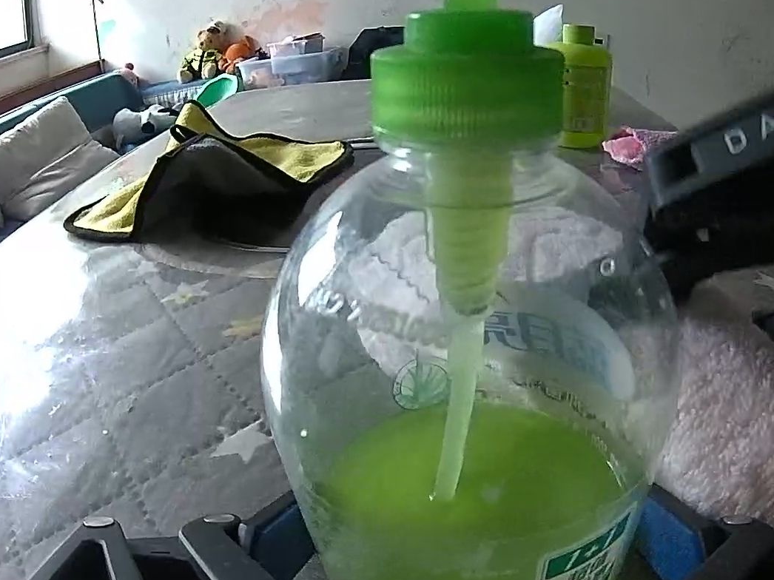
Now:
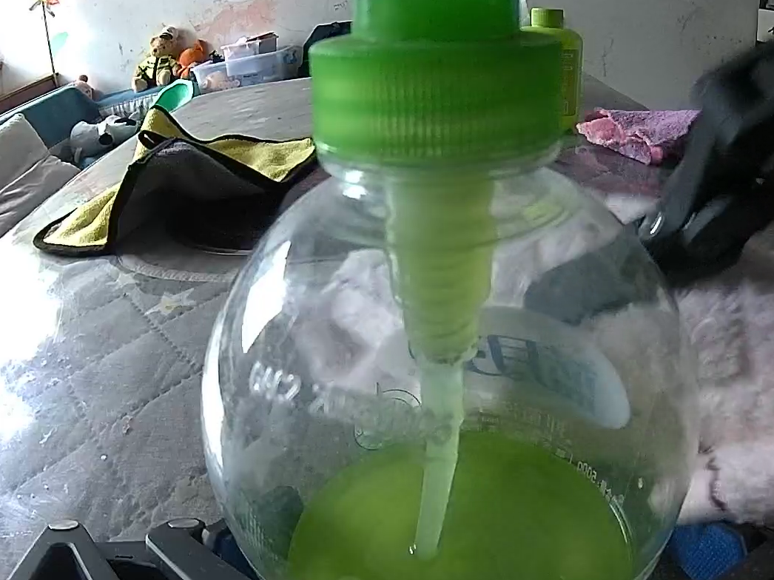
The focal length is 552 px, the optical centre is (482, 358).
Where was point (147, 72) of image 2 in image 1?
[193, 64]
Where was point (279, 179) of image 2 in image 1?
[305, 180]
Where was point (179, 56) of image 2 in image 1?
[225, 51]
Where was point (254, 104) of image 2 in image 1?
[294, 104]
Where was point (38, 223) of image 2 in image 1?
[71, 206]
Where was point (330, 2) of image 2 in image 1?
[378, 7]
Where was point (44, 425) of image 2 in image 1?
[55, 397]
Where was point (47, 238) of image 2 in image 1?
[77, 222]
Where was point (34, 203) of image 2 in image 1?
[71, 185]
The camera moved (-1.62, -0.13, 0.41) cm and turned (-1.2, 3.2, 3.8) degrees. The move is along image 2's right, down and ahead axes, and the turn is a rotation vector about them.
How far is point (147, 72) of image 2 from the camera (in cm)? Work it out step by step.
Match in image 1: (193, 64)
Lens distortion: too large to triangulate
Estimated depth ≈ 201.8 cm
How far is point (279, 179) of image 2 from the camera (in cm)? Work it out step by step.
Match in image 1: (305, 180)
Lens distortion: too large to triangulate
Estimated depth ≈ 40.4 cm
